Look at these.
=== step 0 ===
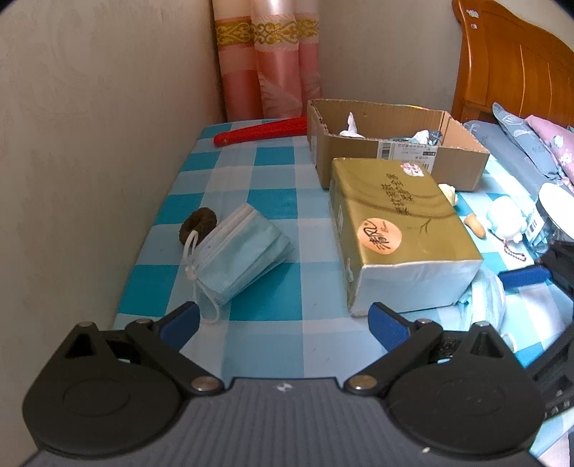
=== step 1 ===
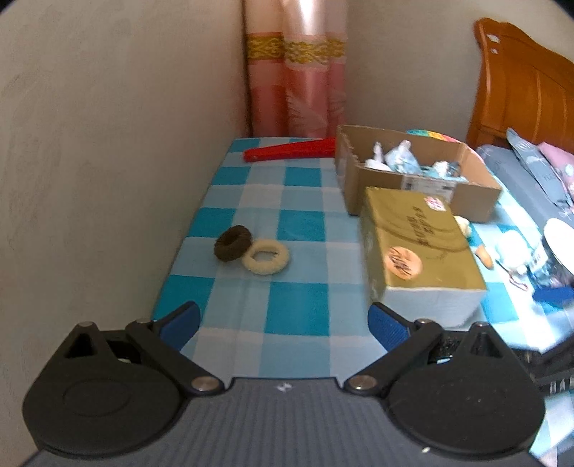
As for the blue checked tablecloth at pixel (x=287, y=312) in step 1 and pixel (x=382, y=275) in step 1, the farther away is the blue checked tablecloth at pixel (x=287, y=312) in step 1.
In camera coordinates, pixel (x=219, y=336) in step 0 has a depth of seven inches.
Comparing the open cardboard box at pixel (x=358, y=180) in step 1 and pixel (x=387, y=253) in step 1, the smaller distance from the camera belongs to pixel (x=387, y=253) in step 1.
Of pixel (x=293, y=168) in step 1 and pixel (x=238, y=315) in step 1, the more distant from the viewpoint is pixel (x=293, y=168) in step 1.
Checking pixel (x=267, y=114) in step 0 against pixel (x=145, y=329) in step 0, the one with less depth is pixel (x=145, y=329) in step 0.
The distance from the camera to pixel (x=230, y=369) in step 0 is seven inches.
